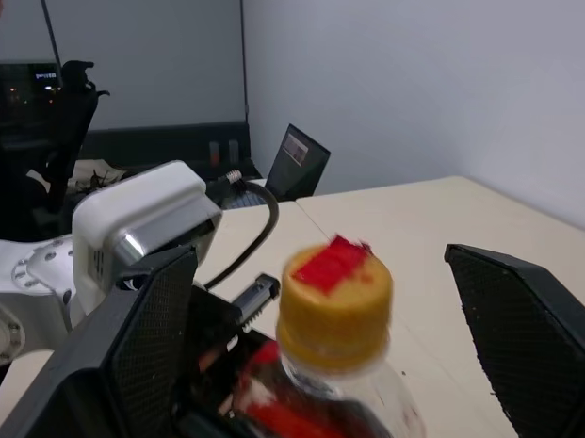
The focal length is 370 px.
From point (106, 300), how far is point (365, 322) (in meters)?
0.06

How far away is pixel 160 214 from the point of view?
0.12m

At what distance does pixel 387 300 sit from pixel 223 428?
0.272 feet

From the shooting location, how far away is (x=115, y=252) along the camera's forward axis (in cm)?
11.6

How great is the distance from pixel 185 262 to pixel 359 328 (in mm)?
45

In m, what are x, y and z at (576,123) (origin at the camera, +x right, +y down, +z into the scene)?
(0.451, -0.151, 0.593)

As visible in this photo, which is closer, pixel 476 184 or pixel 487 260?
pixel 487 260

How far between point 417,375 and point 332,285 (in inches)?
11.53

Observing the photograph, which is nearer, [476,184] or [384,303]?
[384,303]

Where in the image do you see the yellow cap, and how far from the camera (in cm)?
(333, 300), 8.8 cm

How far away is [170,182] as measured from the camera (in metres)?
0.13

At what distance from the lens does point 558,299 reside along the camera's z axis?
0.07m

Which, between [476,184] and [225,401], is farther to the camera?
[476,184]

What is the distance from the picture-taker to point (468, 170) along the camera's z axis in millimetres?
808

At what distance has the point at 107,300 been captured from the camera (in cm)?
7.0

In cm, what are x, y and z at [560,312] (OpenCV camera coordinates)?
(4.7, 1.6, 6.6)

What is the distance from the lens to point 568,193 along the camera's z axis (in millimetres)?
621

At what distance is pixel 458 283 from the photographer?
0.322ft
